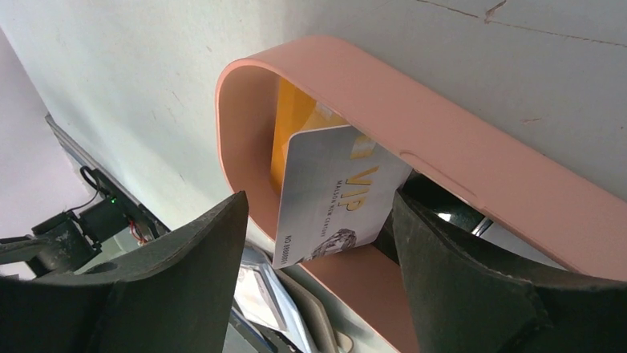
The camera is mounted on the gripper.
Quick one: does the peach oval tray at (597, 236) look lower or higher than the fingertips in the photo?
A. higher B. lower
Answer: B. lower
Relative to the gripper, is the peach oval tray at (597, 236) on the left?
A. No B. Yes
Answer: A. No
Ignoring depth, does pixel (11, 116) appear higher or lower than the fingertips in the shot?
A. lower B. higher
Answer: B. higher
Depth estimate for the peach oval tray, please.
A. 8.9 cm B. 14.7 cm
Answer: A. 8.9 cm
